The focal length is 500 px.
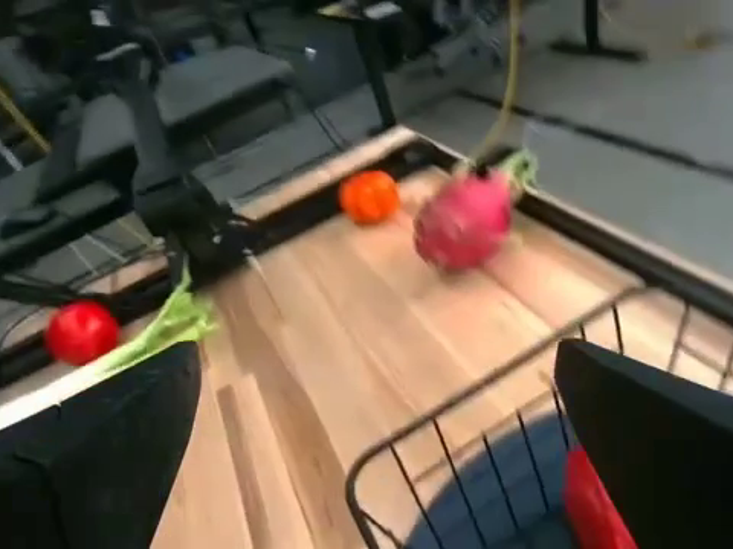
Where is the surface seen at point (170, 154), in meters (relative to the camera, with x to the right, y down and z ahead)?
(-0.258, -0.157, 0.632)

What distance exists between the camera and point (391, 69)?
11.796ft

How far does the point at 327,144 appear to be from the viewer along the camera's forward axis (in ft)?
10.569

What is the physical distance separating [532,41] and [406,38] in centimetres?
89.4

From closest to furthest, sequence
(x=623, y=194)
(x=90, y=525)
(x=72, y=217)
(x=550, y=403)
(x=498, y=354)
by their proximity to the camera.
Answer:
(x=90, y=525)
(x=550, y=403)
(x=498, y=354)
(x=72, y=217)
(x=623, y=194)

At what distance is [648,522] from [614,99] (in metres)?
2.927

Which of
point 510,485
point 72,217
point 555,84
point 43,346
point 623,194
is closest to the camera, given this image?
point 510,485

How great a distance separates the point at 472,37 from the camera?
3.562m

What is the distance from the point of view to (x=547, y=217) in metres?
0.565

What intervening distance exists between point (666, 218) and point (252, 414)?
179.6cm

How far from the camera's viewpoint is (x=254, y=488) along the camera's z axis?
0.412 meters

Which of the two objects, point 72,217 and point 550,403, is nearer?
point 550,403

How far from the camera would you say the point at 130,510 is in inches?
2.95

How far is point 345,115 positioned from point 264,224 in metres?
2.931

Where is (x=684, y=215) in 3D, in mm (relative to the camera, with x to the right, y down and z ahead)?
(1114, -207, 1785)

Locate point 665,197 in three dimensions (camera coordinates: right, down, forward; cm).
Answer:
(111.0, -28.8, 189.4)

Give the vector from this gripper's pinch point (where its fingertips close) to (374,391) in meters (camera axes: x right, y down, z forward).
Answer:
(0.003, 0.089, 0.346)

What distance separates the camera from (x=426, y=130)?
2.951m

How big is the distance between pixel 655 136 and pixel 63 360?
241.4 centimetres

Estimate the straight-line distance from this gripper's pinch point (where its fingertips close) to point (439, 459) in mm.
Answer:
308

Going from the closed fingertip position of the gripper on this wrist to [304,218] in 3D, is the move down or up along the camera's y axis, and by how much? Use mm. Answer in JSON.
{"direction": "up", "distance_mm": 100}

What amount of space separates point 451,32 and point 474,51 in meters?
0.210

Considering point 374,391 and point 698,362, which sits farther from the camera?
point 374,391

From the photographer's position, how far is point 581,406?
9.9 cm

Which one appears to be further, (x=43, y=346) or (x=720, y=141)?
(x=720, y=141)

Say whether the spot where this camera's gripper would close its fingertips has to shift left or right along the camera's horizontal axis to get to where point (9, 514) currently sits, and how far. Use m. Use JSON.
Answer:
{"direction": "left", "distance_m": 0.043}

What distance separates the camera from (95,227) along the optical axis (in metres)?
0.951
